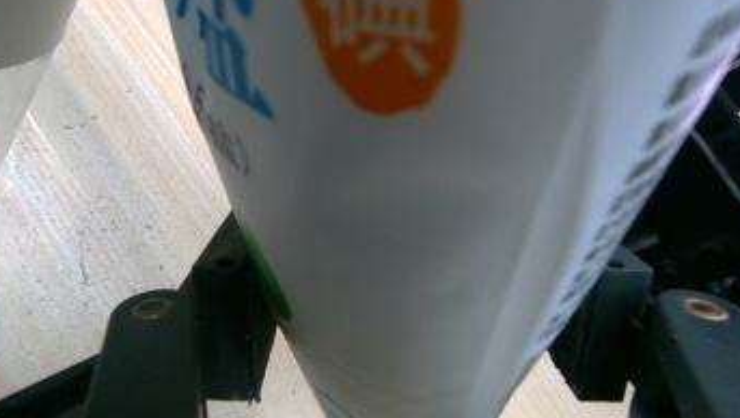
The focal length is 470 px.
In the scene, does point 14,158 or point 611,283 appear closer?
point 611,283

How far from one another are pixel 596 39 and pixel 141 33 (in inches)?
8.85

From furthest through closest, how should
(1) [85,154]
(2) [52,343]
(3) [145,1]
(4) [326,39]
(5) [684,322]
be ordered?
(3) [145,1] > (1) [85,154] > (2) [52,343] > (5) [684,322] > (4) [326,39]

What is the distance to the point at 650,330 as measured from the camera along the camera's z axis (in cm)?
7.0

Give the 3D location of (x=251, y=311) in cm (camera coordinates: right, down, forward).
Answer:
(-1.9, 1.6, 7.6)

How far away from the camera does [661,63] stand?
0.042m

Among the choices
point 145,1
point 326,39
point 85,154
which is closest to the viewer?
point 326,39

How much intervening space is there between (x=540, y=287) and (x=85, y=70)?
19.5 centimetres

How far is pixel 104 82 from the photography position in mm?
186

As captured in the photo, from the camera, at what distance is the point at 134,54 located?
20.3 cm

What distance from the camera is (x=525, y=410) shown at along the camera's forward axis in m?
0.290

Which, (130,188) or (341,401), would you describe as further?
(130,188)

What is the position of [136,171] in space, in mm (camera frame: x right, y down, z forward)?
(-90, -15, 178)

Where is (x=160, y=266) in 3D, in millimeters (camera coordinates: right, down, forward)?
(-76, 21, 168)

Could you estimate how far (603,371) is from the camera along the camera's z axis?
0.078 meters

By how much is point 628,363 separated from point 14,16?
0.392ft

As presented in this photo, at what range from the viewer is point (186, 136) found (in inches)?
8.02

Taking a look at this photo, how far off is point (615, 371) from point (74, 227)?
158mm

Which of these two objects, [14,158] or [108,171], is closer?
[14,158]

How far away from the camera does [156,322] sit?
0.065 m

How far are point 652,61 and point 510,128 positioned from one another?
1.3 cm

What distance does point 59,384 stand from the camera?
6.3 cm
